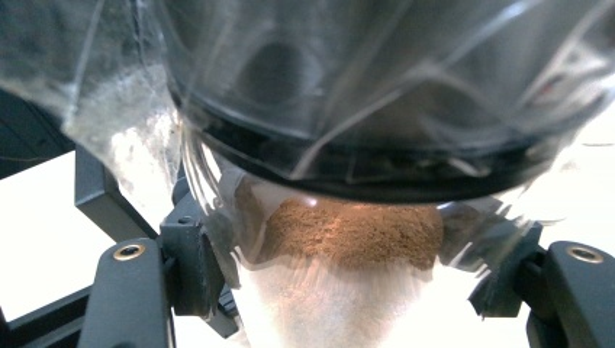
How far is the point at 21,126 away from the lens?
1.333 m

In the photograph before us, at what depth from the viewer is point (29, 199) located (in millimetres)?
342

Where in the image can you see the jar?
(348,234)

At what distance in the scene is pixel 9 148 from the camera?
132.2cm

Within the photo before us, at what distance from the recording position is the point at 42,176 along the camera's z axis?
14.37 inches

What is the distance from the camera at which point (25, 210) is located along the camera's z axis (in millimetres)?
331
